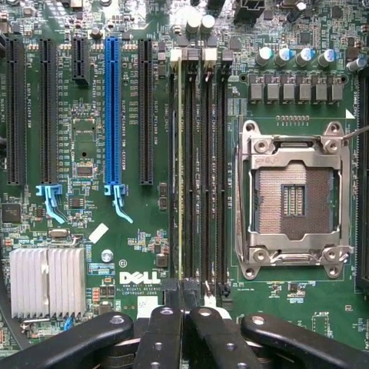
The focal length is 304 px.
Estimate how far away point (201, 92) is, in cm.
19.3
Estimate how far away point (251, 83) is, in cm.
19.4
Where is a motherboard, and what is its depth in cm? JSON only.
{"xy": [92, 137], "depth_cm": 19.4}
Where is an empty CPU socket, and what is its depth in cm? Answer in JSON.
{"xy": [294, 198], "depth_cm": 19.6}
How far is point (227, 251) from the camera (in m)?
0.20
